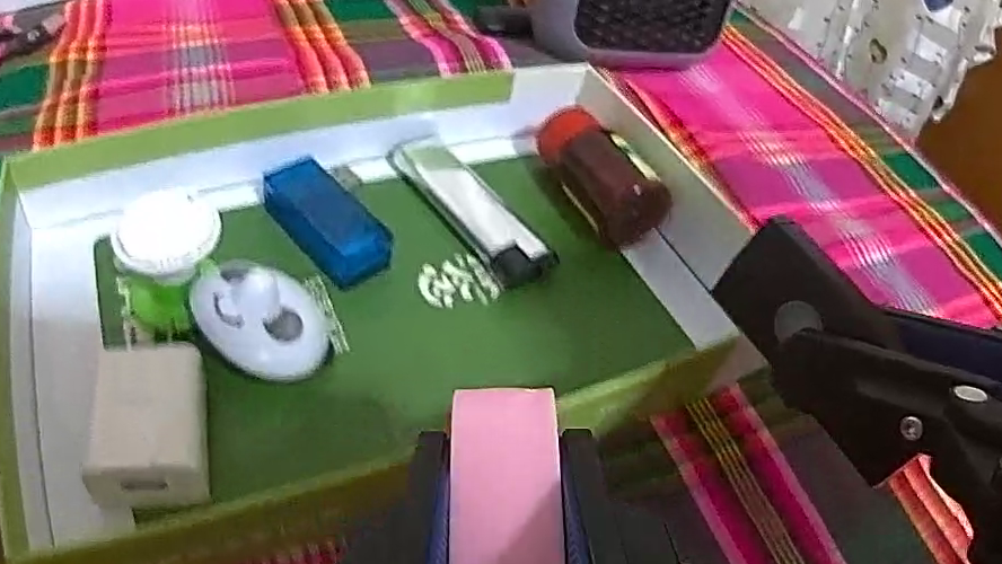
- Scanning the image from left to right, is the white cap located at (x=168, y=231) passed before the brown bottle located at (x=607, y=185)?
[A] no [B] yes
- [B]
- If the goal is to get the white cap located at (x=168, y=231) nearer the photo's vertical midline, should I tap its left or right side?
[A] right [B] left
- [B]
